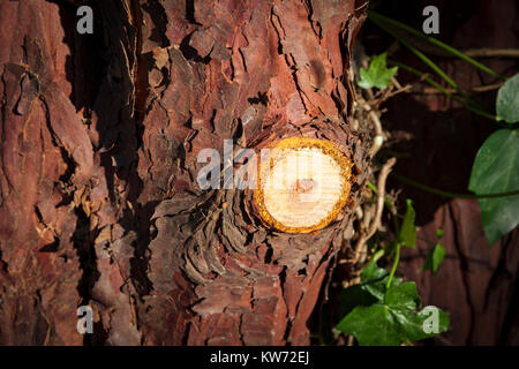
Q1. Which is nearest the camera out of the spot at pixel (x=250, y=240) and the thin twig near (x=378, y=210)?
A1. spot at pixel (x=250, y=240)

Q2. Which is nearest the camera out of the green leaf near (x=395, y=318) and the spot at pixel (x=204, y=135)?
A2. spot at pixel (x=204, y=135)

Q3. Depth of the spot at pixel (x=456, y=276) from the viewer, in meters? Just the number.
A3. 0.384

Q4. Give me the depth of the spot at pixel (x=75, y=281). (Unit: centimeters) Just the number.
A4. 29.5

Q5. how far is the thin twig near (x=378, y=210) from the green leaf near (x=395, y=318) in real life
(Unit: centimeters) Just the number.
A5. 7.6

